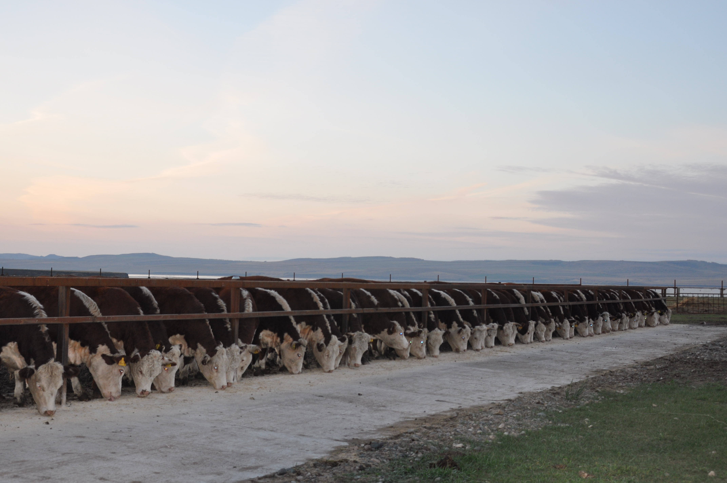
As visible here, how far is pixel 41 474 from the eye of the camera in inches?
213

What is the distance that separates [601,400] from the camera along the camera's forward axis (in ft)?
31.7

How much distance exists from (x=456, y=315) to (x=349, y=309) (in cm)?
423

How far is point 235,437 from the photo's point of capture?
690 cm

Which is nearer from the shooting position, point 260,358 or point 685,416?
point 685,416

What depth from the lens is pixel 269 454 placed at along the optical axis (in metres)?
6.25

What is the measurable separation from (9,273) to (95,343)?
20.6 meters

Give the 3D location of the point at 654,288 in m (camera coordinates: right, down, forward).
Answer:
(15.34, 2.49, 34.25)

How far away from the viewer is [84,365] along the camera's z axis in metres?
11.8

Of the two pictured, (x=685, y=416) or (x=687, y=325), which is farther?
(x=687, y=325)

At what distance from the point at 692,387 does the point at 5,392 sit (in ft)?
35.5

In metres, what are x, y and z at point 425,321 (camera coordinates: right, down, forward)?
(1.51, 1.94, 15.69)

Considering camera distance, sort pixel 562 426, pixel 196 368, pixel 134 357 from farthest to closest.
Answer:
1. pixel 196 368
2. pixel 134 357
3. pixel 562 426

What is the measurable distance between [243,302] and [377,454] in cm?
614

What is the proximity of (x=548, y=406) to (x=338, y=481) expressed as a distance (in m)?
4.62

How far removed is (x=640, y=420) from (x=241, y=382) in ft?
19.9

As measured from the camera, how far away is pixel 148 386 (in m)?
9.21

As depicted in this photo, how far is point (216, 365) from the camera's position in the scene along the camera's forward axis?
33.1 feet

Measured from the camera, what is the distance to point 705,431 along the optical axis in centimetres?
753

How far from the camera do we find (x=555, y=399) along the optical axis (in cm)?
980

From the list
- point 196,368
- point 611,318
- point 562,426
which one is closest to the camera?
point 562,426

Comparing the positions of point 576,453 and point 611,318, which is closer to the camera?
point 576,453

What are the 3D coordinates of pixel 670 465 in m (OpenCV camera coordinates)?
(2.87, 2.10, 6.09)
